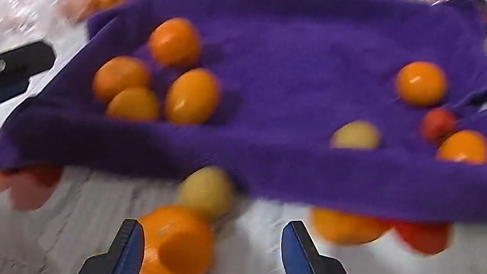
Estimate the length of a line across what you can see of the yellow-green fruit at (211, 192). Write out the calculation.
True span ≈ 2.7 cm
Edges: (185, 179), (233, 203)
Span in pixels = √((233 - 185)² + (203 - 179)²) = 54 px
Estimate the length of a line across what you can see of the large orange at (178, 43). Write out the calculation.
True span ≈ 4.0 cm
Edges: (152, 56), (198, 34)
Span in pixels = √((198 - 152)² + (56 - 34)²) = 51 px
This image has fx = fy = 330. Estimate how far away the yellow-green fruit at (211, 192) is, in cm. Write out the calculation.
Distance = focal length × true span / span in pixels = 330 × 2.7 / 54 = 16.5 cm
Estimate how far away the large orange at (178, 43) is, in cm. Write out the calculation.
Distance = focal length × true span / span in pixels = 330 × 4.0 / 51 = 25.9 cm
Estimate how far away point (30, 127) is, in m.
0.204
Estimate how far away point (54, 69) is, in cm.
32.0
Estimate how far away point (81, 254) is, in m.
0.166
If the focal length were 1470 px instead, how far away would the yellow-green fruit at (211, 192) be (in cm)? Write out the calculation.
Distance = focal length × true span / span in pixels = 1470 × 2.7 / 54 = 73.5 cm
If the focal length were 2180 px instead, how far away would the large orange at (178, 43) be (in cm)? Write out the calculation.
Distance = focal length × true span / span in pixels = 2180 × 4.0 / 51 = 171.0 cm
